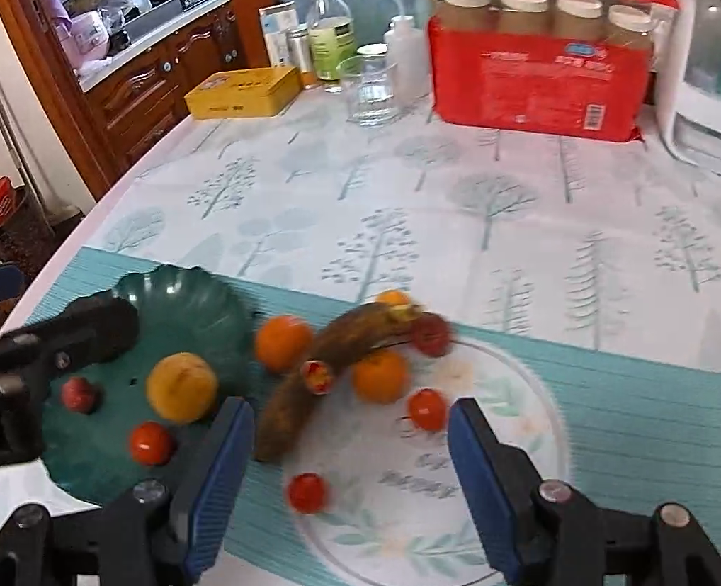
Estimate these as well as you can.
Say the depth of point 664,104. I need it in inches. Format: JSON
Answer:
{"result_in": 17.1}
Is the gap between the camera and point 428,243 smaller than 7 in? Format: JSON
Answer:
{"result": false}
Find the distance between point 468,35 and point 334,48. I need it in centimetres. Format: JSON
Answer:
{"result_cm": 25.7}
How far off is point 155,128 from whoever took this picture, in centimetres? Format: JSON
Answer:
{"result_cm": 146.5}
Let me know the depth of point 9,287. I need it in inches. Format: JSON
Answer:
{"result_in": 6.6}
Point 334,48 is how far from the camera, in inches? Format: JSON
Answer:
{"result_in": 23.7}
